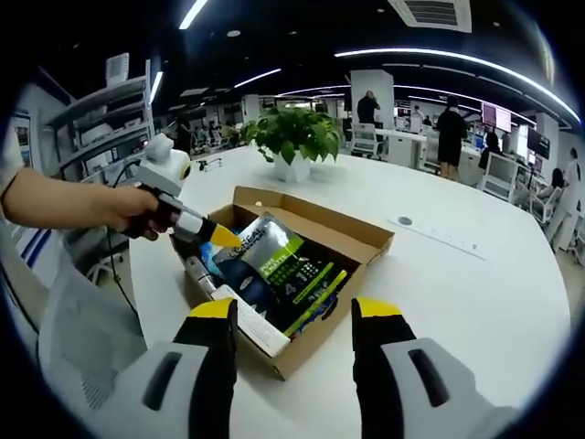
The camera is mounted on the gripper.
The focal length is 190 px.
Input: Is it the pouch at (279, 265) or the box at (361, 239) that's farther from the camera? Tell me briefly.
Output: The box, by depth.
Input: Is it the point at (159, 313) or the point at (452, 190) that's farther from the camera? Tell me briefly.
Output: The point at (452, 190), by depth.
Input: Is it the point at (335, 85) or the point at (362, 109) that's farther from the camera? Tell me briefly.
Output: The point at (335, 85), by depth.
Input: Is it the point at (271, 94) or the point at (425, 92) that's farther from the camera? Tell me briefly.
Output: The point at (271, 94), by depth.
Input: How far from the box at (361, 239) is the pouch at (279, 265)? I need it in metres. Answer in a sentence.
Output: The distance is about 0.20 m.
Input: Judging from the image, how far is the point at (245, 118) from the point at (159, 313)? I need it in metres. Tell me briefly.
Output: Best guess: 6.61 m.
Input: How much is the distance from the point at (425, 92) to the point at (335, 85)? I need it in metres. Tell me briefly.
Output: Approximately 2.90 m.
